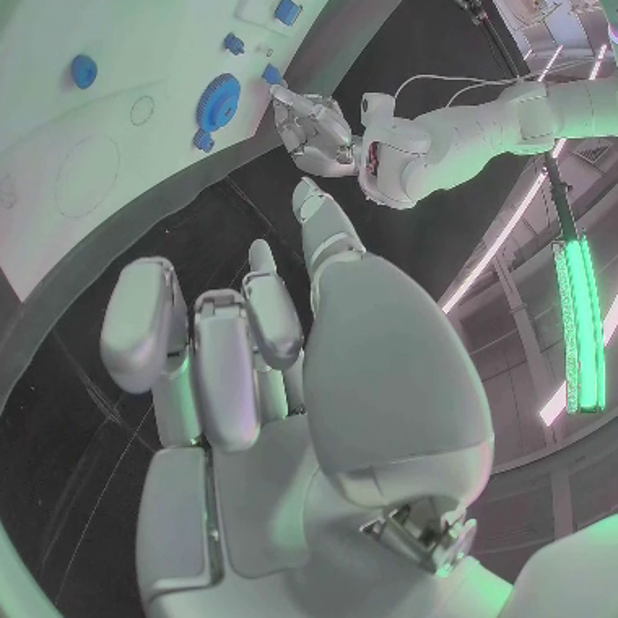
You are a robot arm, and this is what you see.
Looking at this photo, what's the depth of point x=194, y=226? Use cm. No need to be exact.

78 centimetres

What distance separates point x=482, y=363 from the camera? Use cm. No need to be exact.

218 centimetres

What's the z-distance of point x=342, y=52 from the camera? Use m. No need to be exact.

0.39 metres

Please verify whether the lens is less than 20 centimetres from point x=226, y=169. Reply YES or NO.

NO

